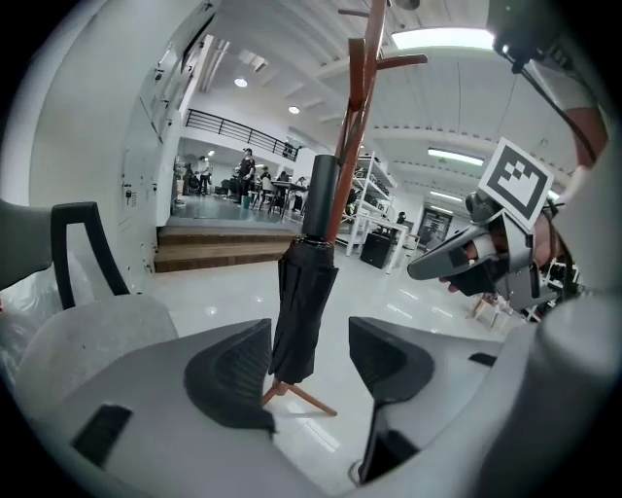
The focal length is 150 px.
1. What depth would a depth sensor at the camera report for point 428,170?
approximately 3.62 metres
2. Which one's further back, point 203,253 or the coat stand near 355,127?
point 203,253
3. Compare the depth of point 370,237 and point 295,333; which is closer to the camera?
point 295,333
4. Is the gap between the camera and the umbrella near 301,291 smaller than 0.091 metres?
no
